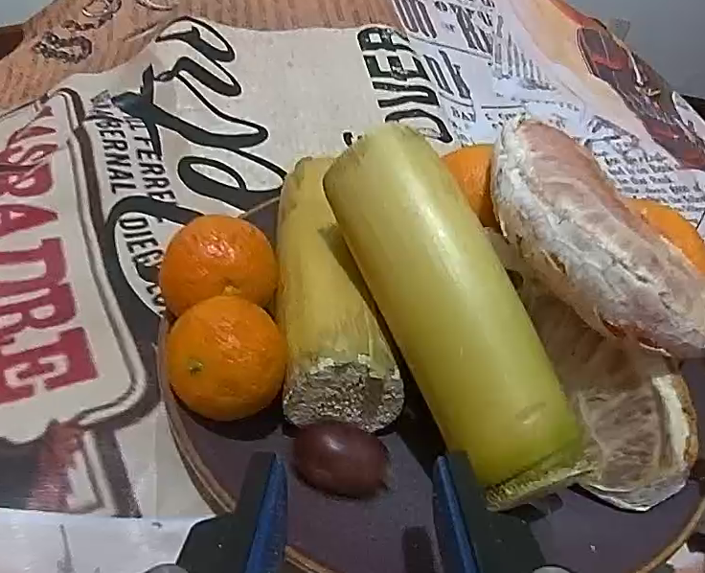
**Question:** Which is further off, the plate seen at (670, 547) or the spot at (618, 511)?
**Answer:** The spot at (618, 511)

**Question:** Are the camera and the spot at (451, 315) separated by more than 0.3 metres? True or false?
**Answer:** False

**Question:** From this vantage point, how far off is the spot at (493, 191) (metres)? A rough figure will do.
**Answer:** About 0.17 metres

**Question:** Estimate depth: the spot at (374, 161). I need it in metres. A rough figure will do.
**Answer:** About 0.16 metres

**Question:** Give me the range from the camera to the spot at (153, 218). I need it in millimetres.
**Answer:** About 246 millimetres

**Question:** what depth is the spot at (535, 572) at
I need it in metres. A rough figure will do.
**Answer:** About 0.08 metres

